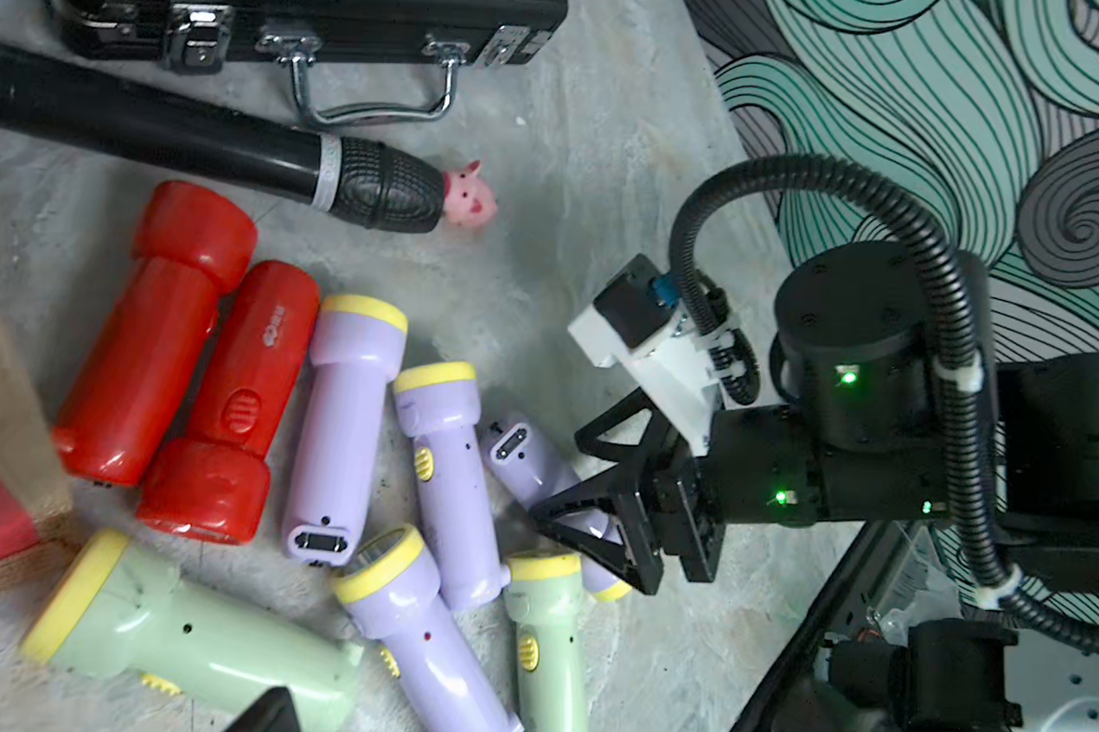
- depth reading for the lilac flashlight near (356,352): 11.3 inches
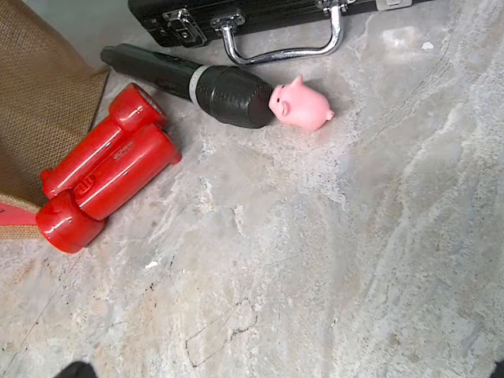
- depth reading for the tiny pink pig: 11.7 inches
